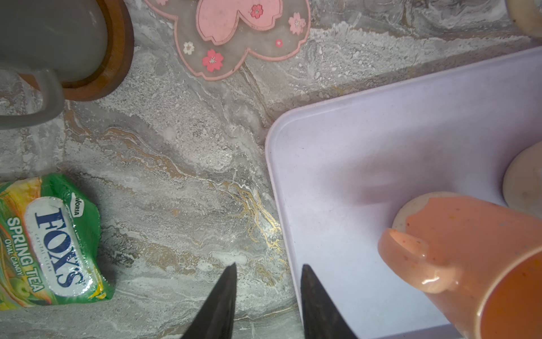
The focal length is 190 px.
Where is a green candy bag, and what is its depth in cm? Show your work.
Pixel: (49, 218)
Edges: (45, 175), (56, 304)
Size in the image = √((56 - 45)² + (304 - 175)²) = 129 px
Physical size ≈ 12.4 cm
Depth = focal length × physical size / size in the image = 190 × 12.4 / 129 = 18.3 cm
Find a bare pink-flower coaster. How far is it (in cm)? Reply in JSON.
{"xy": [223, 30], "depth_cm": 16.6}
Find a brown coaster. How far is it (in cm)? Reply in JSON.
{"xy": [91, 88], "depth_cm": 16.7}
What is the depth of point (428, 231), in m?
0.149
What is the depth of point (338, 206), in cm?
19.6
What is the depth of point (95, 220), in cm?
18.9
